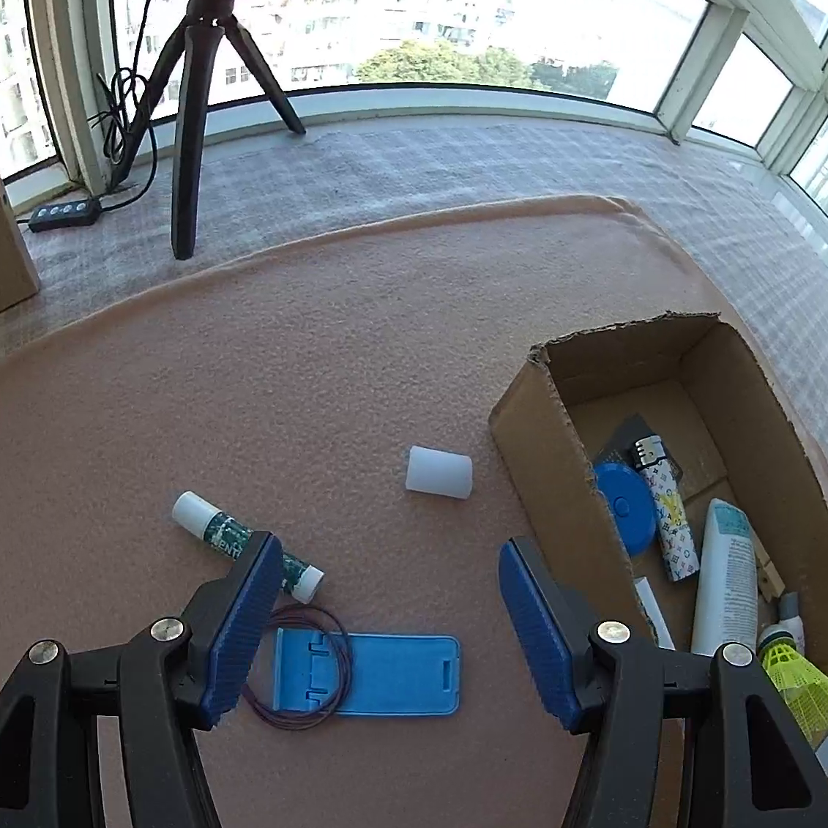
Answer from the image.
Question: A point further along the ray from the white cap at pixel x=438, y=474 past the power strip lies on which side of the power strip, right or left?
Answer: left

Question: In the camera's view, should the gripper head right or left to get from the power strip to the white cap at pixel x=438, y=474?
Answer: right

